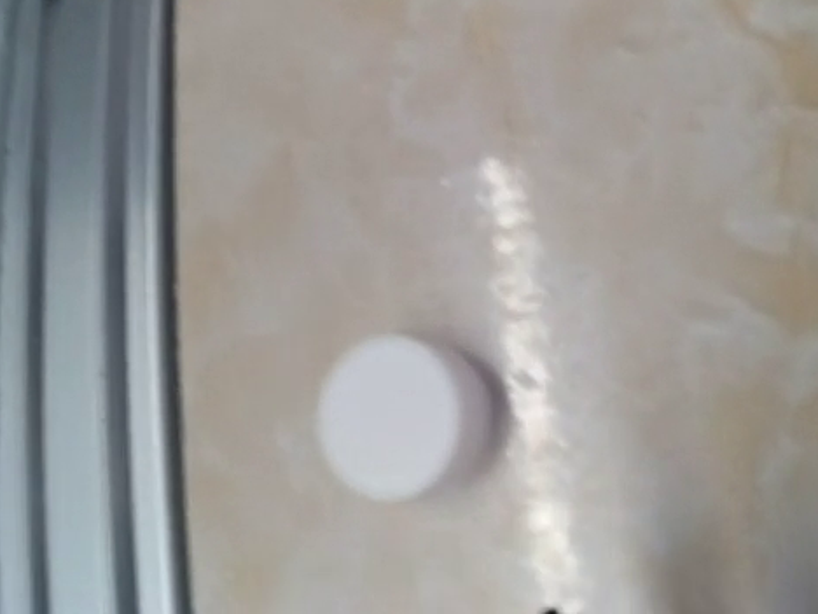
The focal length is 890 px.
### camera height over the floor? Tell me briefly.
It's 0.146 m up.

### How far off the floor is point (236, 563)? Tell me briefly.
Its height is 0.000 m.

